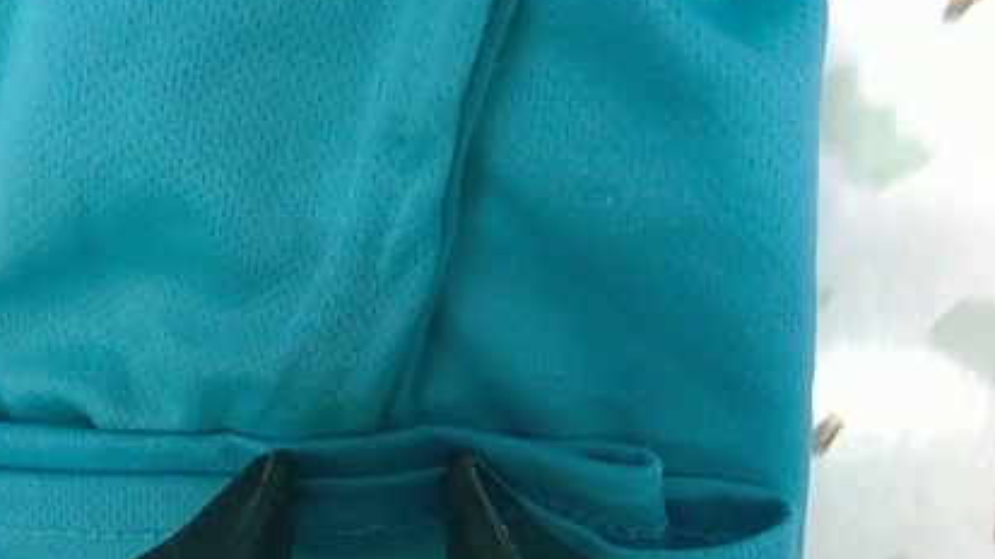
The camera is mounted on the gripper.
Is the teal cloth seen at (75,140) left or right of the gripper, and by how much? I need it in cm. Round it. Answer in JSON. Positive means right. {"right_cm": -4}
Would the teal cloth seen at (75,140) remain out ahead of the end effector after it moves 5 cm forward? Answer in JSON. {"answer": false}
